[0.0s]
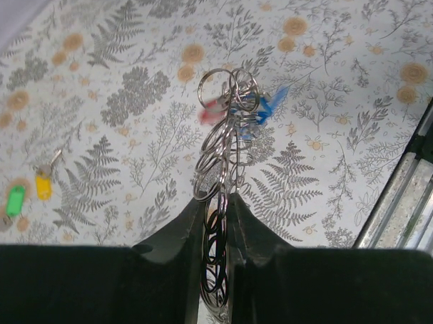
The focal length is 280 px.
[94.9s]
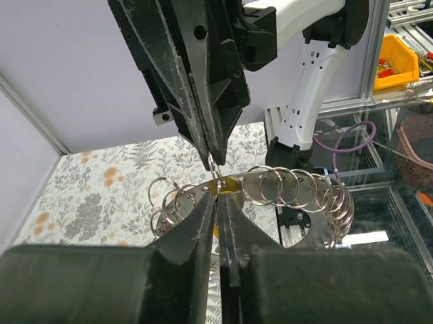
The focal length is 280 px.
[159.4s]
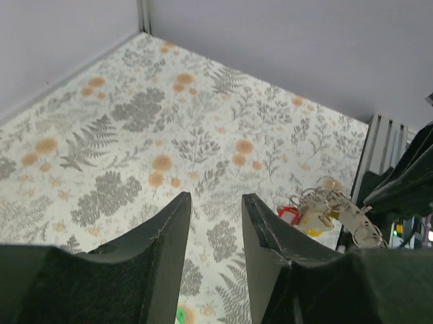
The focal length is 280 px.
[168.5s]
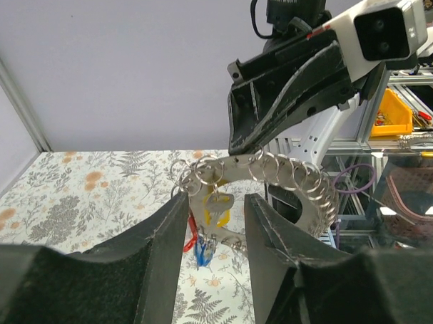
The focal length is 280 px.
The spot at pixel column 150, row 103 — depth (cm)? about 81.8 centimetres
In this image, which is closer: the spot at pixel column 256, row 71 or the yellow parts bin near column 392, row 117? the spot at pixel column 256, row 71
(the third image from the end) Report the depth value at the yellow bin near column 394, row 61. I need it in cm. about 84.6 centimetres
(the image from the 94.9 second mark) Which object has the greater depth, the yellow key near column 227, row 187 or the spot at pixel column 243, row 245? the yellow key near column 227, row 187
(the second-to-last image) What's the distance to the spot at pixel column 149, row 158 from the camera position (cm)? about 56.9 centimetres
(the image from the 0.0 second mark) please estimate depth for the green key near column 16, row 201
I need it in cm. about 44.0 centimetres
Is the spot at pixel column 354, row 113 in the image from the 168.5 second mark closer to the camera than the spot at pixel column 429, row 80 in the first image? no
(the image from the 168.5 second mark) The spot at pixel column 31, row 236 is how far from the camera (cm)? about 63.7 centimetres
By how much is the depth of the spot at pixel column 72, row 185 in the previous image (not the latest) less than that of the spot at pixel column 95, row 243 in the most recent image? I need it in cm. 9.5 centimetres
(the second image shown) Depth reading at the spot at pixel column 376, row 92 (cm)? about 80.7 centimetres
